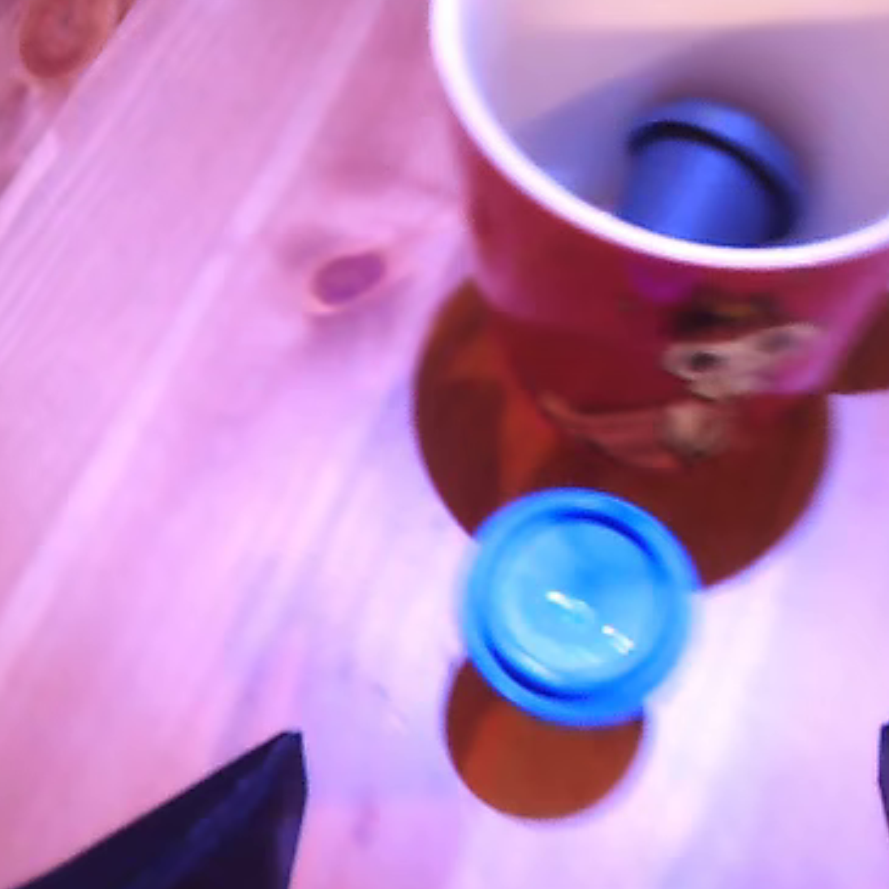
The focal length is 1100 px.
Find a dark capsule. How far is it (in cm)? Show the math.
Location: (714, 164)
Endpoints: (629, 160), (800, 188)
Size in the image = √((800 − 629)² + (188 − 160)²) = 173 px
Real size ≈ 3.2 cm
Distance from the camera = focal length × real size ÷ size in the image = 1100 × 3.2 ÷ 173 = 20.3 cm
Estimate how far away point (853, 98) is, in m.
0.193
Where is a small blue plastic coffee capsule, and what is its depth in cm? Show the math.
Location: (576, 602)
Endpoints: (548, 722), (605, 495)
Size in the image = √((605 − 548)² + (722 − 495)²) = 234 px
Real size ≈ 3.4 cm
Distance from the camera = focal length × real size ÷ size in the image = 1100 × 3.4 ÷ 234 = 16.0 cm
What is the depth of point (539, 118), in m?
0.193
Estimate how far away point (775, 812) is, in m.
0.192
